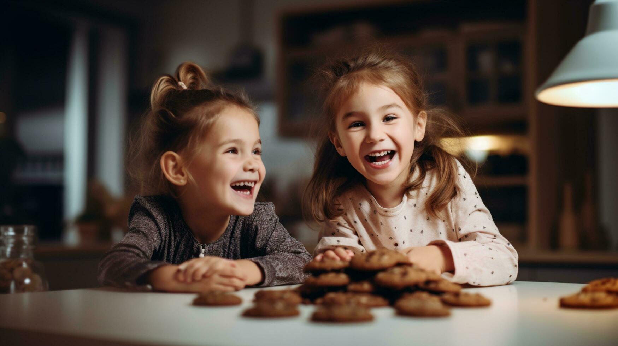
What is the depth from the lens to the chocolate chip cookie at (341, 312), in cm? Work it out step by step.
Opposite edges: (310, 316), (374, 316)
True size across the line of sight ≈ 6.8 cm
Apparent size = 374 - 310 = 64 px
Focal length ≈ 540 px
Depth = focal length * true size / apparent size = 540 * 6.8 / 64 = 57.4 cm
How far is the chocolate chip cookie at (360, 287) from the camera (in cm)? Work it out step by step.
Opposite edges: (346, 287), (374, 287)
True size across the line of sight ≈ 3.7 cm
Apparent size = 374 - 346 = 28 px
Depth = focal length * true size / apparent size = 540 * 3.7 / 28 = 71.4 cm
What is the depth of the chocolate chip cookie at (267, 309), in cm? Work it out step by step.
Opposite edges: (241, 313), (299, 311)
True size across the line of sight ≈ 6.5 cm
Apparent size = sqrt((299 - 241)^2 + (313 - 311)^2) = 58 px
Depth = focal length * true size / apparent size = 540 * 6.5 / 58 = 60.5 cm
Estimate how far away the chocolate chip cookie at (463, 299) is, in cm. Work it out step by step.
Opposite edges: (441, 299), (490, 299)
True size across the line of sight ≈ 6.1 cm
Apparent size = 490 - 441 = 49 px
Depth = focal length * true size / apparent size = 540 * 6.1 / 49 = 67.2 cm
